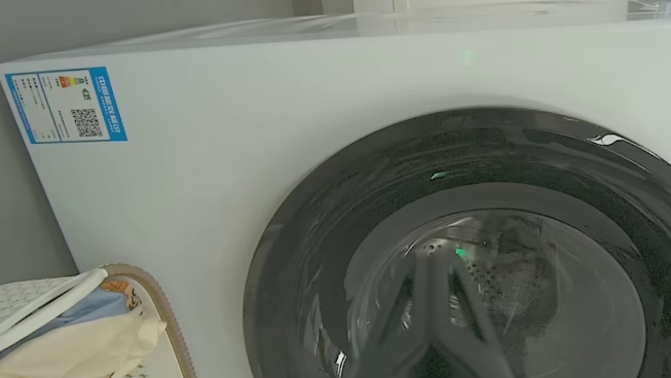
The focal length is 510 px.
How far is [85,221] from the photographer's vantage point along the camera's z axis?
531mm

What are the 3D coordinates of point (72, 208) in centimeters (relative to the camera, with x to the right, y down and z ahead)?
(-24.0, 1.7, 52.9)

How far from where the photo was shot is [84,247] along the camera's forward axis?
54.6cm

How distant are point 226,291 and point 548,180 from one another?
322 mm

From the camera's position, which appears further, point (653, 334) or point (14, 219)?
point (14, 219)

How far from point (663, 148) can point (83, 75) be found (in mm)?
466

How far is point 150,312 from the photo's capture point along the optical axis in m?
0.493

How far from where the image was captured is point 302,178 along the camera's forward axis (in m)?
0.437

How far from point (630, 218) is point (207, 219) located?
0.362m

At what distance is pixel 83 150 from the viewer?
49.3 centimetres

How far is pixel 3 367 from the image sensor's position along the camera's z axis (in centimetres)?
38.5

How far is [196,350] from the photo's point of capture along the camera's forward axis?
0.573 meters

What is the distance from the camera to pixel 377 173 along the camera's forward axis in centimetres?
39.3

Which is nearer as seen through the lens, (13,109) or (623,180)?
(623,180)

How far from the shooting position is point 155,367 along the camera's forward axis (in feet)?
1.813

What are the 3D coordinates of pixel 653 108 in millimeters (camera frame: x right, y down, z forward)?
(229, -59, 329)

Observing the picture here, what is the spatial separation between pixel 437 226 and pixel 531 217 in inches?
3.20

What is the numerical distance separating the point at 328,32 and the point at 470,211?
191mm

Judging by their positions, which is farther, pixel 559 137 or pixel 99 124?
pixel 99 124

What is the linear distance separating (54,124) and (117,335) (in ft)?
0.627

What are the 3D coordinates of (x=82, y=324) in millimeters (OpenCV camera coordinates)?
(-183, 100, 419)
